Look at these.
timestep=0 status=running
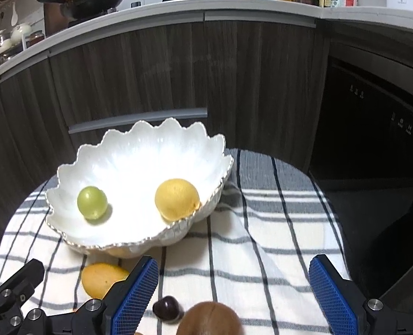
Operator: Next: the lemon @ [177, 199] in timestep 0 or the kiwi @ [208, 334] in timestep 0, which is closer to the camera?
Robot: Looks like the kiwi.
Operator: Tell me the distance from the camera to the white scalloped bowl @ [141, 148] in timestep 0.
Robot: About 41.9cm from the camera.
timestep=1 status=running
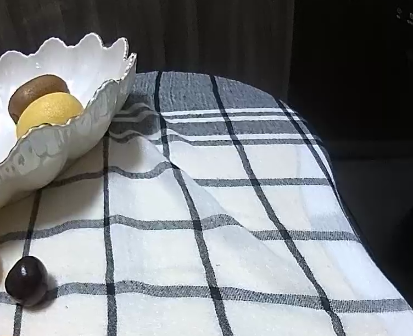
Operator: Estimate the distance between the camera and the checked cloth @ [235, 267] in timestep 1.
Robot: Depth: 18.6cm.
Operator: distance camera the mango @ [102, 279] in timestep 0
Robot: I'd say 20.5cm.
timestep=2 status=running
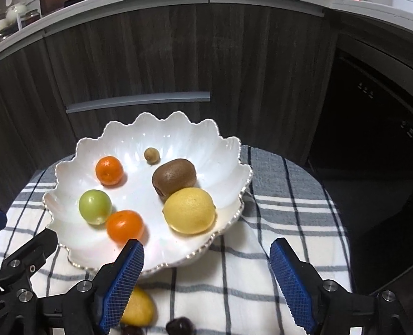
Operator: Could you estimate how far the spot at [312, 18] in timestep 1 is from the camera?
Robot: It's about 64.2cm away.
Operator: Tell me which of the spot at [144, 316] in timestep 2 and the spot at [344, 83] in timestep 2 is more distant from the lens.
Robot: Farther: the spot at [344, 83] in timestep 2
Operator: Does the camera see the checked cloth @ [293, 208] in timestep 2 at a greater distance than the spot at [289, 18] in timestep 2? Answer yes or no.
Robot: no
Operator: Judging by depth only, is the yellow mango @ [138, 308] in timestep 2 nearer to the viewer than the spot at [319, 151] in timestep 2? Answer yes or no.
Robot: yes
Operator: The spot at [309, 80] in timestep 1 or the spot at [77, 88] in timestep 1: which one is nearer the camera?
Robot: The nearer one is the spot at [77, 88] in timestep 1.
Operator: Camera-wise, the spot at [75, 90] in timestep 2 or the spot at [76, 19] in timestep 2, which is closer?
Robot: The spot at [76, 19] in timestep 2, it seems.
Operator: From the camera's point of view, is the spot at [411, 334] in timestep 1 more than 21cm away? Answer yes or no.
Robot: no
